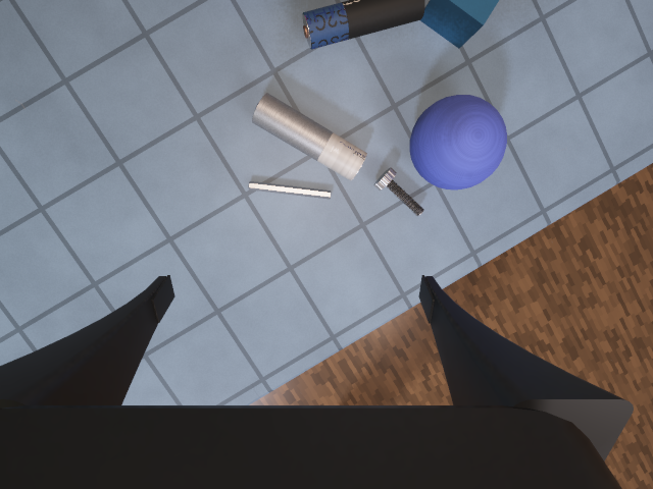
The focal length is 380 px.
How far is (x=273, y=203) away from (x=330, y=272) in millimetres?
54

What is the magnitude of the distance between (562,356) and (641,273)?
27.3 cm

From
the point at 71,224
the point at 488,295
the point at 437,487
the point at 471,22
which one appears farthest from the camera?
the point at 488,295

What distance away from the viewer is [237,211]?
0.225 m

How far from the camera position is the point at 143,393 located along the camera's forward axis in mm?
232

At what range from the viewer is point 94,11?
20.7 centimetres

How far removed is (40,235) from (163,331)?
89 millimetres

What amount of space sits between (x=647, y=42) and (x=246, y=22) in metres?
0.243

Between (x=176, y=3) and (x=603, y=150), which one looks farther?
(x=603, y=150)

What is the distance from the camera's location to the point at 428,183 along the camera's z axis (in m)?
0.231

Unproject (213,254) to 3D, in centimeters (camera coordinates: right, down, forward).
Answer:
(-6.8, 0.6, 22.6)

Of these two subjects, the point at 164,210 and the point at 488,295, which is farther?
the point at 488,295

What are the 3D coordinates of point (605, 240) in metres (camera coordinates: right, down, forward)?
(0.659, -0.008, 0.891)

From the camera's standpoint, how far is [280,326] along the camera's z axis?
0.234 meters

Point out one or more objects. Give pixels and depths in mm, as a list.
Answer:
- battery [357,19]: 201 mm
- ball [458,142]: 181 mm
- bolt [397,191]: 221 mm

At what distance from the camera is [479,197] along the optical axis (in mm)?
235

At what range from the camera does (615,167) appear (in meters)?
0.239

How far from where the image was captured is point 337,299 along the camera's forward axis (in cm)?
23.5
